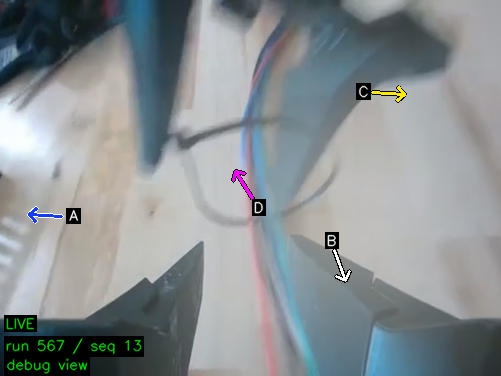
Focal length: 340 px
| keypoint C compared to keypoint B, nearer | Keypoint B. |
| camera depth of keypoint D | 218 mm. |
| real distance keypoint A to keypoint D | 160 mm. |
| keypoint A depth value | 239 mm. |
